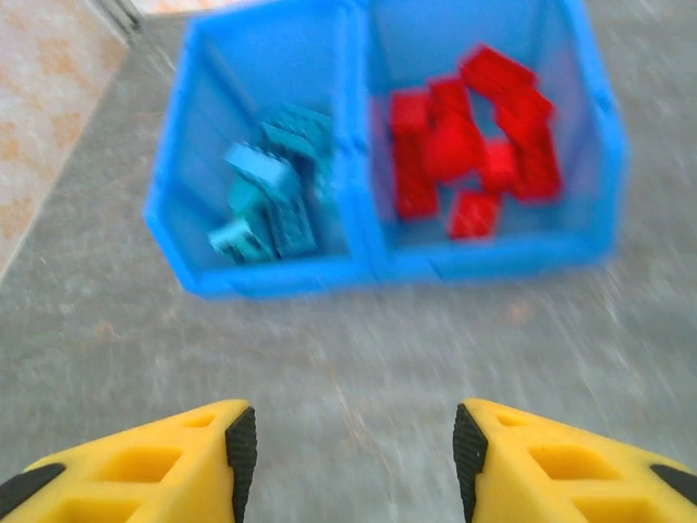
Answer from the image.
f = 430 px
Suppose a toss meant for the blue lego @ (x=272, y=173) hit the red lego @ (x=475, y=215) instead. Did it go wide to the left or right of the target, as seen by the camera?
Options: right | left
right
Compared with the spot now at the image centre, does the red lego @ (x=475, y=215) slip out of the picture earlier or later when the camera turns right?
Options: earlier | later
later
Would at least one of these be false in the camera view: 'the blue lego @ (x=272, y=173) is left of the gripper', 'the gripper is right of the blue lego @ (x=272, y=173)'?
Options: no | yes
no
